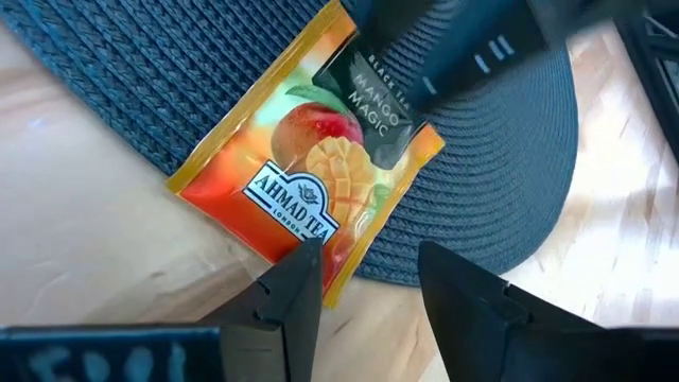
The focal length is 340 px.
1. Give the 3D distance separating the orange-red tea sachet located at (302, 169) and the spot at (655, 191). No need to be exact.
Around 17 in.
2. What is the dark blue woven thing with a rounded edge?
It is a woven placemat.
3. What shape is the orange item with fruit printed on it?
Rectangular
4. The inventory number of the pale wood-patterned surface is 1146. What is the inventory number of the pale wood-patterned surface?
1146
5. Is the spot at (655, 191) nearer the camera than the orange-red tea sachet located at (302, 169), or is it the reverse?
Should be the orange-red tea sachet located at (302, 169).
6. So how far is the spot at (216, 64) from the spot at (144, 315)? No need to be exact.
Best guess: 3 in.
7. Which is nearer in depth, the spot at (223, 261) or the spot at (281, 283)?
The spot at (281, 283).
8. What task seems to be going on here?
Picking up a tea sachet
